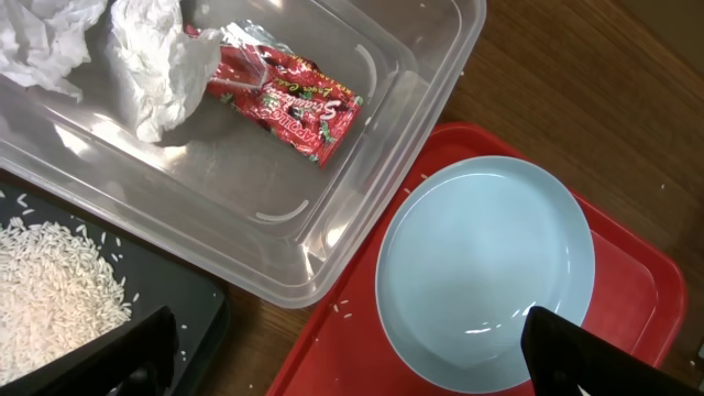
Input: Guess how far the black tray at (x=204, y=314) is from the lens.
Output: roughly 0.256 m
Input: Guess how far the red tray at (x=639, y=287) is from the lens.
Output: roughly 0.324 m
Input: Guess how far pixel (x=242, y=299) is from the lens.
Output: roughly 0.264 m
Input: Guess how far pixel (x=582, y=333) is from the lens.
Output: roughly 0.076 m
